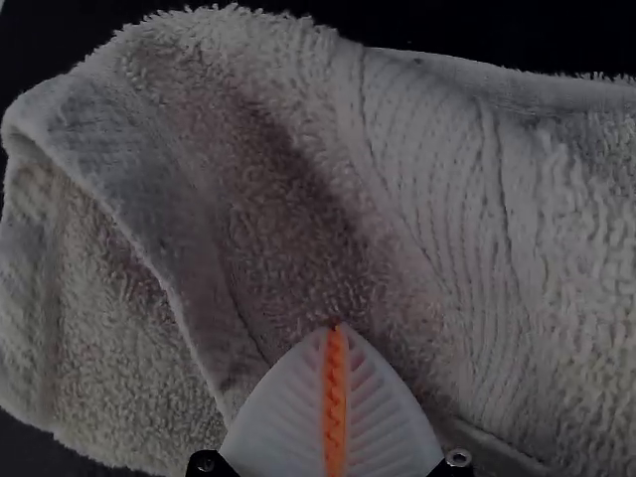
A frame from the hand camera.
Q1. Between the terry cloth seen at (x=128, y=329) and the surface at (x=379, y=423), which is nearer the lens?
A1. the surface at (x=379, y=423)

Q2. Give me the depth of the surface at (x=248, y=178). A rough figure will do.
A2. approx. 12 centimetres

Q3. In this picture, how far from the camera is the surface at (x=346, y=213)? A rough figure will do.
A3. approx. 12 centimetres

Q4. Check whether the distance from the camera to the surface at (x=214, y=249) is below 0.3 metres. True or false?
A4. true

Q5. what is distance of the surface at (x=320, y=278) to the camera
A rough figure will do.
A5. approx. 12 centimetres

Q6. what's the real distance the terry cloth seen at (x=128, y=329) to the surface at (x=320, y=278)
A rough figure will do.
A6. approx. 5 centimetres

